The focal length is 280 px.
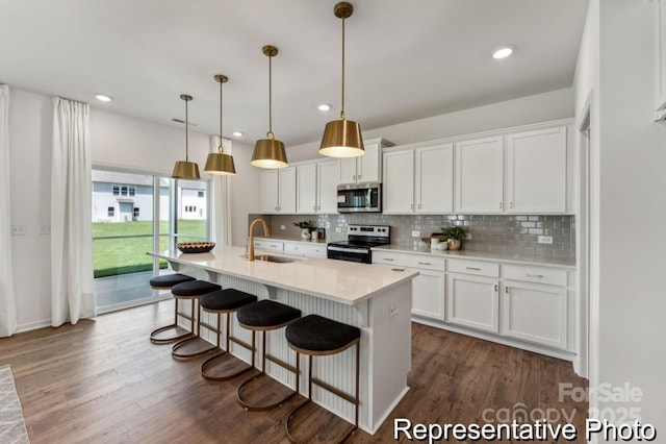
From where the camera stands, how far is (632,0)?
4.45 feet

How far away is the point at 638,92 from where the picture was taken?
1.34m

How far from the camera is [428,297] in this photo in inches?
131

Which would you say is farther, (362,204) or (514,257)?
(362,204)

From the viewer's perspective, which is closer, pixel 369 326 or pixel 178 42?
pixel 369 326

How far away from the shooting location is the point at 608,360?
1.39m

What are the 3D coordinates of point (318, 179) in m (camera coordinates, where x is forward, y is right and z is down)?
(4.78, -0.24, -0.73)

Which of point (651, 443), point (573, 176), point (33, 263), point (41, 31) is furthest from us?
point (33, 263)

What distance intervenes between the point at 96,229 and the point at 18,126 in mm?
1390

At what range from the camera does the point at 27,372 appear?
93.4 inches

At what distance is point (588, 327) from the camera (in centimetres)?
225

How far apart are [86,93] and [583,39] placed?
16.0 ft

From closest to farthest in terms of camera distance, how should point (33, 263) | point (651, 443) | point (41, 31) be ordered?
point (651, 443)
point (41, 31)
point (33, 263)

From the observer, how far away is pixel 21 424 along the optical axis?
1789 millimetres

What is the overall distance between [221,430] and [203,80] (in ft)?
10.1

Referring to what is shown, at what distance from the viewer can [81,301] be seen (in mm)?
3520

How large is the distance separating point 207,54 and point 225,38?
1.14 ft

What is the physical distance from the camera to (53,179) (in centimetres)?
327

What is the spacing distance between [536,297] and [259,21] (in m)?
3.39

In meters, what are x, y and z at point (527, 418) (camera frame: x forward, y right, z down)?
(1.87, 1.32, 1.33)

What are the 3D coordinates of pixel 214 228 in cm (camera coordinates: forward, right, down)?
(488, -209, 12)

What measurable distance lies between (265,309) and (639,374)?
2.11 m

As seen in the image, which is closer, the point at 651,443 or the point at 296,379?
the point at 651,443
